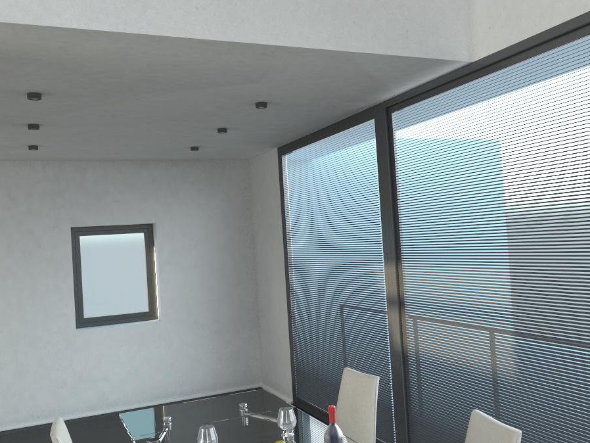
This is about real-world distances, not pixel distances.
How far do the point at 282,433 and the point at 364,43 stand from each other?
2.09 meters

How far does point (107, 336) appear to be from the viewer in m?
6.23

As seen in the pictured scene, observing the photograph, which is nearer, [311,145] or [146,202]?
[311,145]

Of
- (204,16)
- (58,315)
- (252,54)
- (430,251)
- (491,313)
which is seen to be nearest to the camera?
(204,16)

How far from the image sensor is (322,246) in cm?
536

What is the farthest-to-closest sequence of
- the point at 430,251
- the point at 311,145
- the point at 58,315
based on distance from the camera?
the point at 58,315
the point at 311,145
the point at 430,251

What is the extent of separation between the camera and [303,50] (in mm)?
3042

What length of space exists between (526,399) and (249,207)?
4.34m

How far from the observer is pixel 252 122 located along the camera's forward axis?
4802 mm

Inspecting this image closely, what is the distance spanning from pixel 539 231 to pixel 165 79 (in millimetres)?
2246

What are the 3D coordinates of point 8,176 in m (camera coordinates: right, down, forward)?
(-2.93, -0.46, 5.91)

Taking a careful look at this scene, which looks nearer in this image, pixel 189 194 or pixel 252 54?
pixel 252 54

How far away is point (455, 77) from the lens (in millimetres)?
3609

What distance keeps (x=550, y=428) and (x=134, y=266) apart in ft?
15.7

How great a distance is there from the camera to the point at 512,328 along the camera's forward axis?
3261 mm

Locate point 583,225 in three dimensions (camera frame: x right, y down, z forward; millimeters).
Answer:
(1391, 17, 2824)

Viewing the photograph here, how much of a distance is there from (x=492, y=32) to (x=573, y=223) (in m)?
1.18

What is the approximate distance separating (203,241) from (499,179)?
13.3 feet

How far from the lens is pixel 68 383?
605cm

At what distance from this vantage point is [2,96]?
3.54 meters

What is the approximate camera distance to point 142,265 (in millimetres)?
6631

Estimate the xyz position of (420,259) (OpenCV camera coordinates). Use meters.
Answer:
(0.87, 0.27, 4.05)

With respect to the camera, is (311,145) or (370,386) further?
(311,145)
